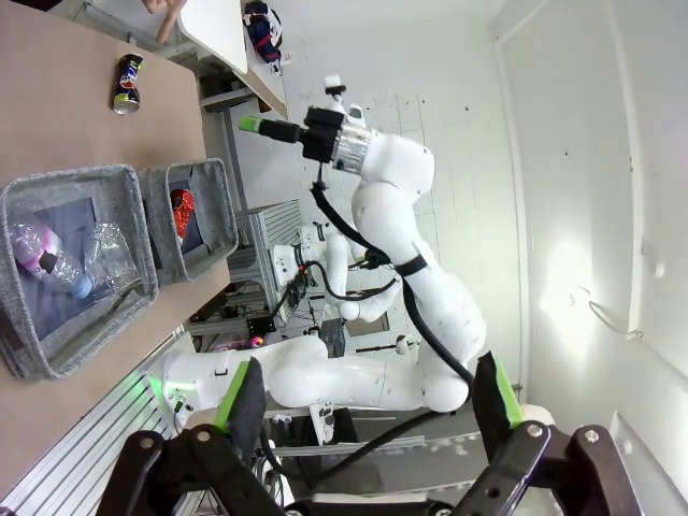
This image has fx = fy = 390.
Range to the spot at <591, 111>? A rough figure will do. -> About 2.0m from the camera.
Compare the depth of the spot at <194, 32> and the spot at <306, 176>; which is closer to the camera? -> It looks like the spot at <194, 32> is nearer.
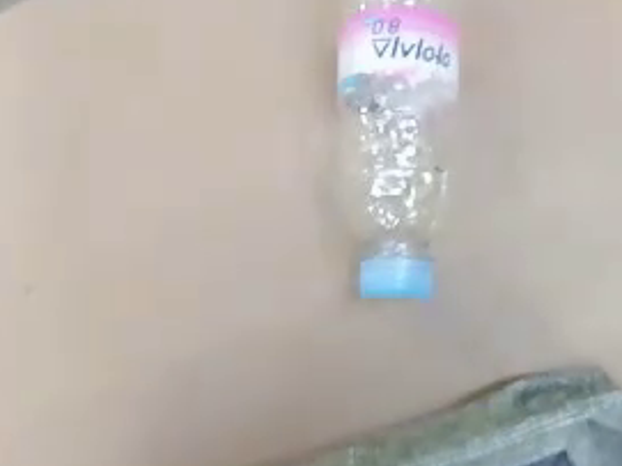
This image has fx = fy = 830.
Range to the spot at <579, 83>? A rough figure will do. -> About 0.4m from the camera.
